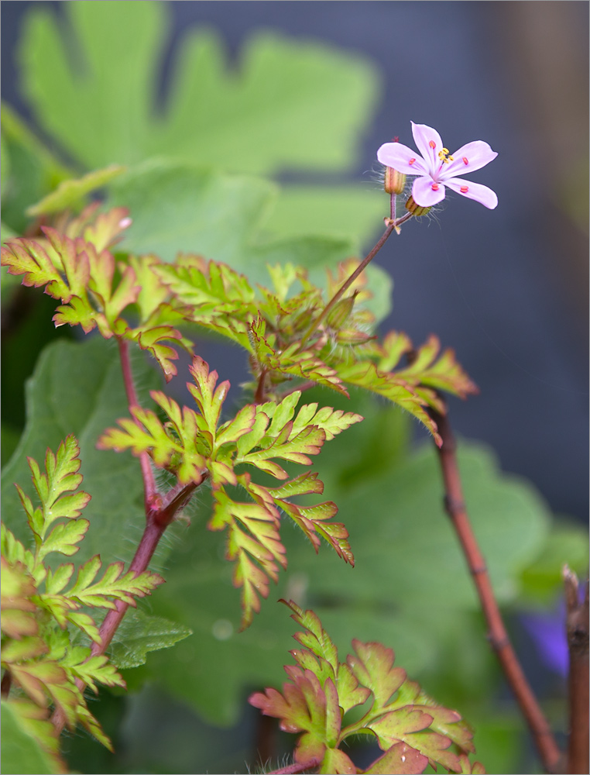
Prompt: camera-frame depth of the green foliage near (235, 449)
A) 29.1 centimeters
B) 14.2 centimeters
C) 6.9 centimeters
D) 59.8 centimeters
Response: B)

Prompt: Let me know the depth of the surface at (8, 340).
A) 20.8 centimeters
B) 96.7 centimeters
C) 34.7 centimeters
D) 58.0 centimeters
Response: A)

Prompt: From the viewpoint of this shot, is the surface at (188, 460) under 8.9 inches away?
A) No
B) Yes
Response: B)

